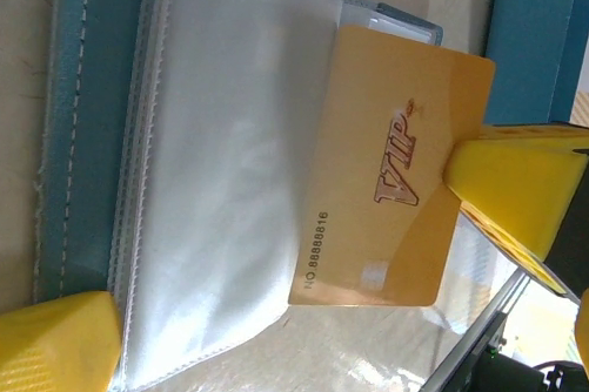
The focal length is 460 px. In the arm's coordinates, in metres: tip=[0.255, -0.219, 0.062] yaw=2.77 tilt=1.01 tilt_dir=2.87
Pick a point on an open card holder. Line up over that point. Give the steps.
Open card holder: at (79, 93)
Spot straight below the gripper: (221, 260)
Offset right in the image ≈ -0.022 m
Offset up in the image ≈ 0.046 m
Image right, in the arm's axes = (cos(yaw), sin(yaw)) = (cos(2.77), sin(2.77)) = (-0.932, 0.363)
Image up, in the arm's axes = (-sin(yaw), cos(yaw)) = (-0.363, -0.932)
Move = offset right × image right + offset up × image up = -0.022 × (-0.932, 0.363) + 0.046 × (-0.363, -0.932) = (0.004, -0.051) m
Goal = tip + move = (0.255, -0.219) + (0.004, -0.051) = (0.259, -0.270) m
Length of the move = √(0.004² + (-0.051)²) = 0.051 m
Lined up to begin with (within 0.02 m)? 0.051 ≥ 0.02, so no
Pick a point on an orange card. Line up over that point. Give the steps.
Orange card: at (390, 169)
Spot straight below the gripper: (221, 260)
Offset right in the image ≈ 0.055 m
Offset up in the image ≈ 0.007 m
Image right, in the arm's axes = (cos(yaw), sin(yaw)) = (cos(2.77), sin(2.77)) = (-0.932, 0.363)
Image up, in the arm's axes = (-sin(yaw), cos(yaw)) = (-0.363, -0.932)
Move = offset right × image right + offset up × image up = 0.055 × (-0.932, 0.363) + 0.007 × (-0.363, -0.932) = (-0.054, 0.013) m
Goal = tip + move = (0.255, -0.219) + (-0.054, 0.013) = (0.201, -0.206) m
Length of the move = √((-0.054)² + 0.013²) = 0.056 m
Lined up to begin with (within 0.02 m)? 0.056 ≥ 0.02, so no
